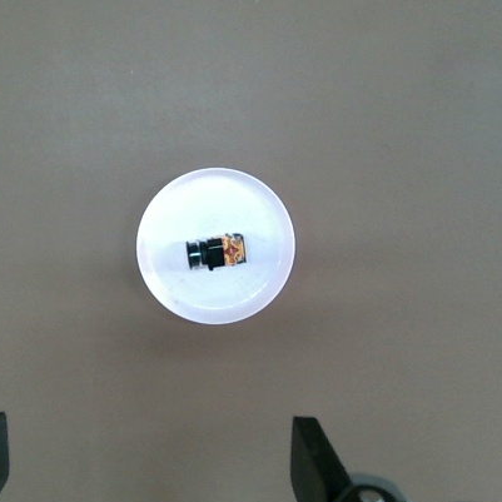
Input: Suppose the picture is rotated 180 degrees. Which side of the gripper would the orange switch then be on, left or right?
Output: Left
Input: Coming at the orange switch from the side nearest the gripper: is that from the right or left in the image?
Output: Left
